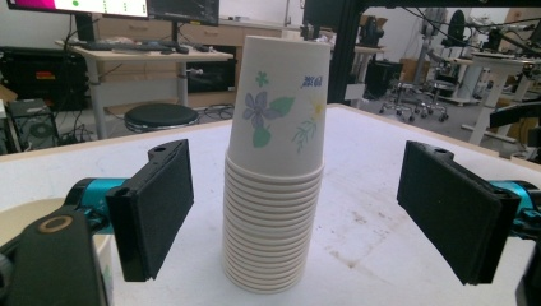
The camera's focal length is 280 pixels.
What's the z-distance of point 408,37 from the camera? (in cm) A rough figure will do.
470 cm
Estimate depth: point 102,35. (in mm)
2100 mm
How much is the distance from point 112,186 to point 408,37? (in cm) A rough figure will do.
558 cm
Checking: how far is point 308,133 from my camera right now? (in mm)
168 mm
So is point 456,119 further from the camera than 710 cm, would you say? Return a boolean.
false
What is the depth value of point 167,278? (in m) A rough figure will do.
0.22 m
